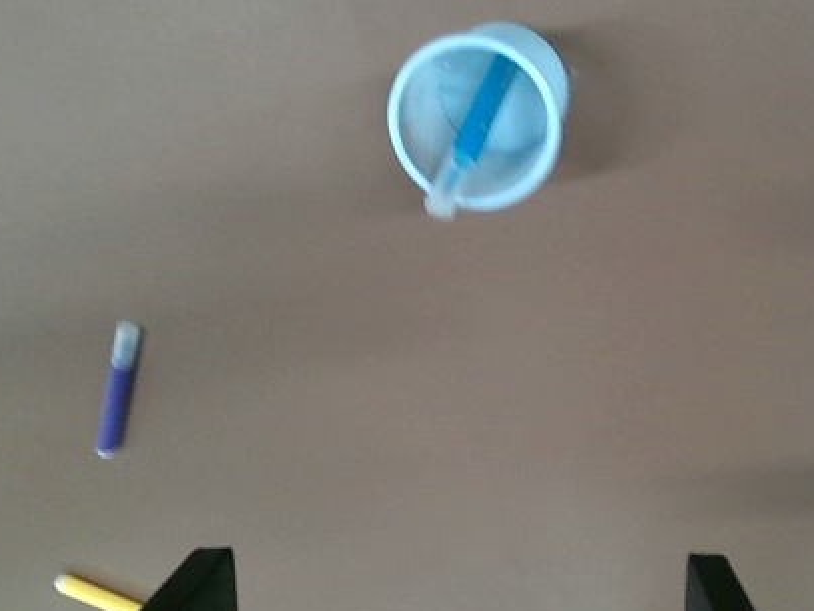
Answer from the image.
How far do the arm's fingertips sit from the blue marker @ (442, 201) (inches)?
10.6
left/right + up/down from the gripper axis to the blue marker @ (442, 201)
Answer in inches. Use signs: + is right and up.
[-1.1, 3.0]
